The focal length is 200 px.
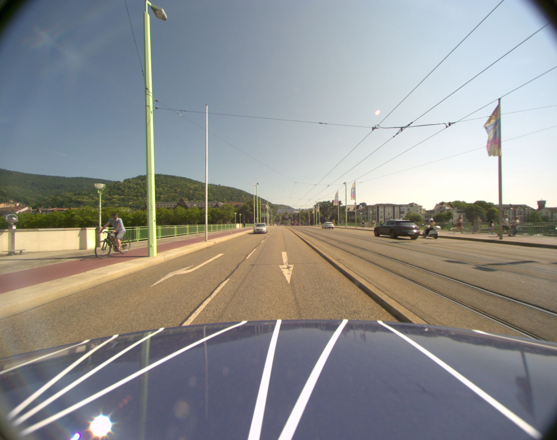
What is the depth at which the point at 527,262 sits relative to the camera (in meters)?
7.36

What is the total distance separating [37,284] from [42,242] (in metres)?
6.10

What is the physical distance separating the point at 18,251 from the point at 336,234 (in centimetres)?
2199

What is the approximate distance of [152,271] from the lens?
278 inches

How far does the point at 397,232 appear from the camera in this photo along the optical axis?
15.2 metres

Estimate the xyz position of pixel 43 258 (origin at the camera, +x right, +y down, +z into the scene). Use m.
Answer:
(-10.00, 1.53, 8.29)

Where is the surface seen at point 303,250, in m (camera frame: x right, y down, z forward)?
(1.31, 1.56, 10.86)

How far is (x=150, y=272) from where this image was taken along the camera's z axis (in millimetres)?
6932

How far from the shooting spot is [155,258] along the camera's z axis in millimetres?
8303

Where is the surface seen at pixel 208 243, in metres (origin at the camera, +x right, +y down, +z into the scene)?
(-5.15, 1.51, 14.14)

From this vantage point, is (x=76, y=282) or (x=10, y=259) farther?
(x=10, y=259)

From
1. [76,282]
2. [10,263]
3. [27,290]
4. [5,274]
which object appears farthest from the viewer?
[10,263]

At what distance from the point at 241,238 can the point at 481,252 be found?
673 inches

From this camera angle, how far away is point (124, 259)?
26.7ft

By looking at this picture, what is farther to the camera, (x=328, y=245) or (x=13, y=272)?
(x=328, y=245)

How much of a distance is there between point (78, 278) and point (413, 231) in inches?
687

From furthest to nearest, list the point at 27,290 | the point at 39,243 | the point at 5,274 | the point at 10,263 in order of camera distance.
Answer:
1. the point at 39,243
2. the point at 10,263
3. the point at 5,274
4. the point at 27,290

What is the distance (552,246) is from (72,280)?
70.8 ft

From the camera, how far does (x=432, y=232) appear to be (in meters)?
16.9

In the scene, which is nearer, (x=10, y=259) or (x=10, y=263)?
(x=10, y=263)

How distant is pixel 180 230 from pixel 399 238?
64.5ft

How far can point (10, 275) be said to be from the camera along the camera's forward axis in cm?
567

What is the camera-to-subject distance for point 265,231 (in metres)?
26.2
